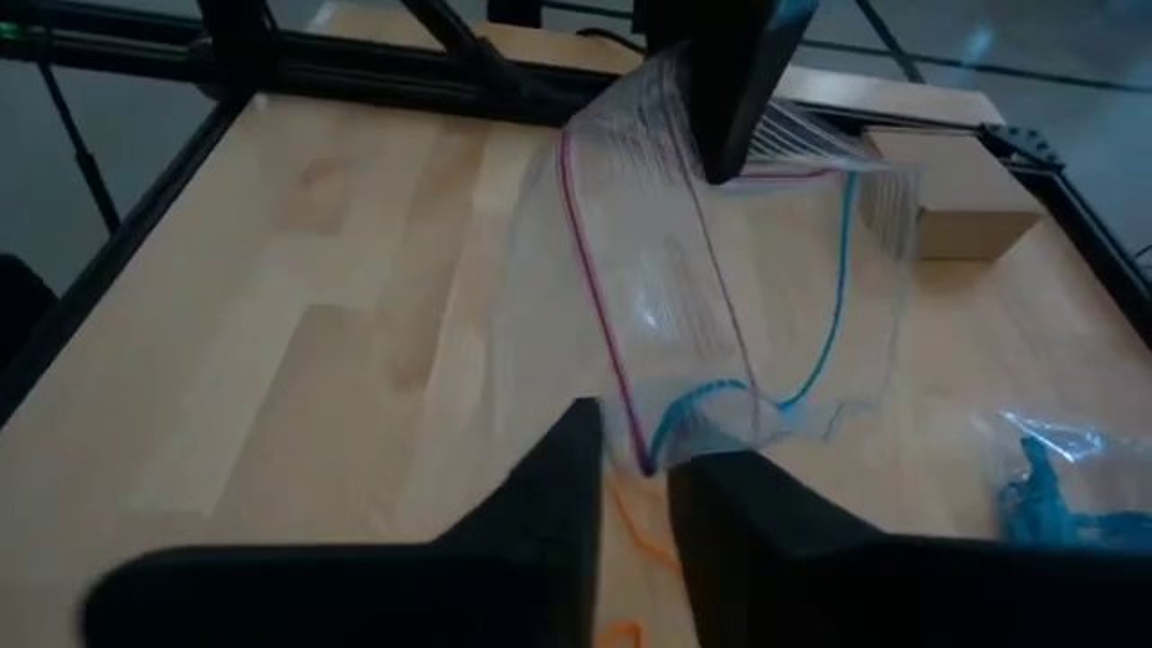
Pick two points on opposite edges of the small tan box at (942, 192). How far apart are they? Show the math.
True size ≈ 14.0 cm
Opposite edges: (880, 128), (1001, 253)
Size in pixels = √((1001 − 880)² + (253 − 128)²) = 174 px
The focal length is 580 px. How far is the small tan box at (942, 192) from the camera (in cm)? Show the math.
Distance from the camera = focal length × true size / size in pixels = 580 × 14.0 / 174 = 46.7 cm
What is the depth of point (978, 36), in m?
2.768
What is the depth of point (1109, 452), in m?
0.366
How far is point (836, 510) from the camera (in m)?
0.065
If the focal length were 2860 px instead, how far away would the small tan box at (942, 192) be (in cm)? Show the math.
Distance from the camera = focal length × true size / size in pixels = 2860 × 14.0 / 174 = 230.1 cm
